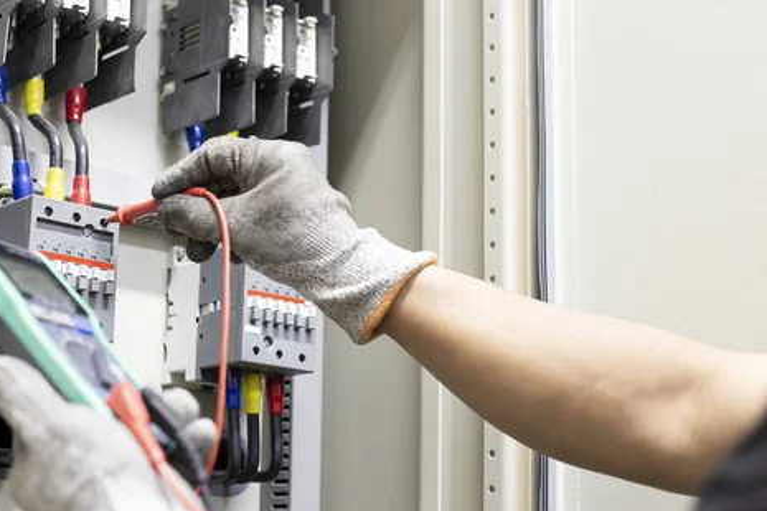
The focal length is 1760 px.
[request] Work out how far the digital multimeter seen at 30,314 is from the camera's viewpoint. No need to be exact.
[reply] Approx. 1.0 m.
[request] distance from camera to the red probe lead seen at 150,208? No need to be exact.
[reply] Approx. 1.3 m.
[request] The terminal block seen at 253,323 vs the gray work glove seen at 287,229: is the first one farther from the camera? (Y/N)
[reply] Y.
[request] Give the 3D distance separating point 512,51 and the gray work glove seen at 287,229. No need to be exact.
[reply] Approx. 0.3 m.
[request] Depth reading at the blue wire seen at 14,129? No need to be exact.
[reply] Approx. 1.4 m.
[request] What distance separates the gray plastic housing seen at 66,246 from the terminal block seen at 253,323? No need to be exact.
[reply] Approx. 0.2 m.
[request] The gray plastic housing seen at 66,246 — depth? No need to be exact.
[reply] Approx. 1.4 m.
